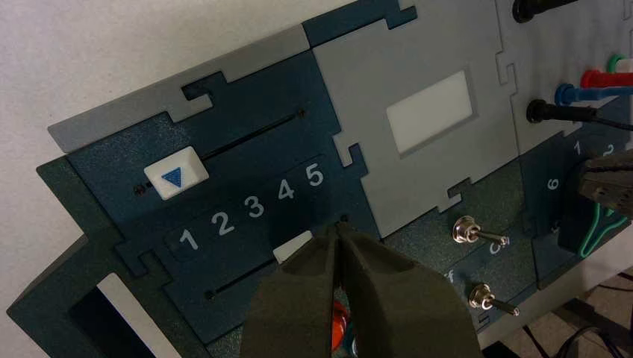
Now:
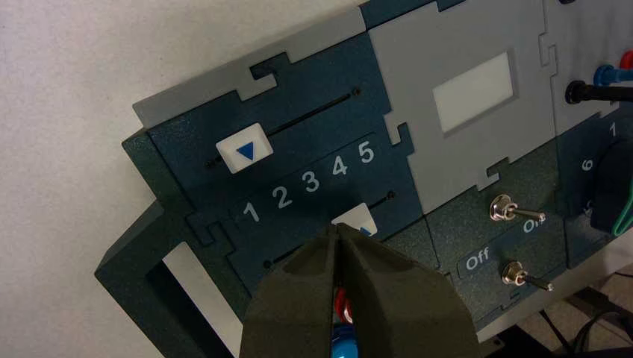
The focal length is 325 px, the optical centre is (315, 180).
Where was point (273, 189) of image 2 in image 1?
[213, 215]
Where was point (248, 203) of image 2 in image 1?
[185, 231]
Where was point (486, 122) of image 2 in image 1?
[444, 142]
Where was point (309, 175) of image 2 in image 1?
[252, 200]
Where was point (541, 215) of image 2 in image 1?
[503, 238]
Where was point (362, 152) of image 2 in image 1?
[310, 175]
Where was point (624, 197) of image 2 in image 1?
[589, 217]
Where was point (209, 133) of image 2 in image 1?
[138, 157]
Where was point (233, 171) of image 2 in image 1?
[164, 197]
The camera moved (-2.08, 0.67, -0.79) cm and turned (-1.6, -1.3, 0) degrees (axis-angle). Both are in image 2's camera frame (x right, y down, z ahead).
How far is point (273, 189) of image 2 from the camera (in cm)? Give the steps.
In image 1: (213, 215)
Lens distortion: small
Without the rotation = (213, 215) rotated by (1.6, 1.3, 0) degrees = (221, 206)
Parallax in x = 221 - 273 = -52 px
Pixels from centre = 221 - 315 = -94 px
Depth = (focal length * move right - pixels from centre * move ahead) / parallax = (325 * (-2.08) - (-94) * (-0.79)) / (-52) = (-676 - 74.26) / (-52) = -750.26 / (-52) = 14.4 cm
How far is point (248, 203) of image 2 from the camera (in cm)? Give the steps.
In image 1: (185, 231)
Lens distortion: small
Without the rotation = (185, 231) rotated by (1.6, 1.3, 0) degrees = (194, 221)
Parallax in x = 194 - 248 = -54 px
Pixels from centre = 194 - 315 = -121 px
Depth = (focal length * move right - pixels from centre * move ahead) / parallax = (325 * (-2.08) - (-121) * (-0.79)) / (-54) = (-676 - 95.59) / (-54) = -771.59 / (-54) = 14.3 cm
